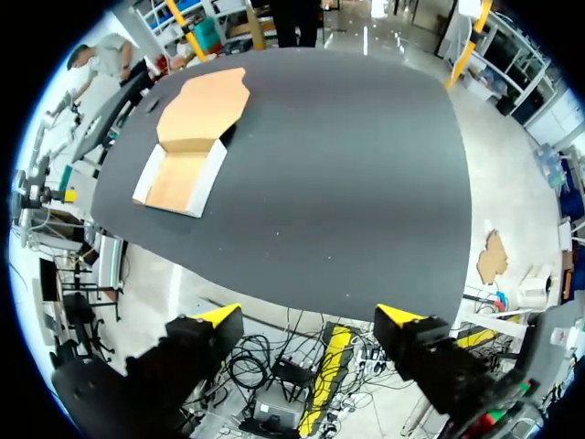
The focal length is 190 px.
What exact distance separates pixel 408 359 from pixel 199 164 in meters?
0.424

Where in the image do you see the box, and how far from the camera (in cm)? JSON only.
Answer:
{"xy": [183, 147], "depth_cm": 32.3}

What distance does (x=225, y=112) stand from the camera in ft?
0.931

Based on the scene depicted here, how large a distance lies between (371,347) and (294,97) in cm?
113.3

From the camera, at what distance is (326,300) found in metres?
0.272

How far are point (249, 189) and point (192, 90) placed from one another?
12.40 inches

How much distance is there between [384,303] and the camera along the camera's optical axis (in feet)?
0.865

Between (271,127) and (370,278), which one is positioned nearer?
(370,278)

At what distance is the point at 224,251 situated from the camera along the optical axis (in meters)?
0.297

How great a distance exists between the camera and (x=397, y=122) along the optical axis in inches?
12.40

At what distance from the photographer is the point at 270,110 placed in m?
0.342

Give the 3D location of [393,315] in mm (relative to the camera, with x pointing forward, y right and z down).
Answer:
(90, 48, 44)

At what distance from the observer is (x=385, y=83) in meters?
0.340

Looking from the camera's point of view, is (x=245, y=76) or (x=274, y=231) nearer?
(x=274, y=231)

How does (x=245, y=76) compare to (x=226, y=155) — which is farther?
(x=245, y=76)

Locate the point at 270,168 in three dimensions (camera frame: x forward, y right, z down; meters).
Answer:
(0.314, -0.062, -0.114)

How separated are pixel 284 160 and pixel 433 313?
369 mm

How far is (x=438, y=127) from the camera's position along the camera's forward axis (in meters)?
0.308
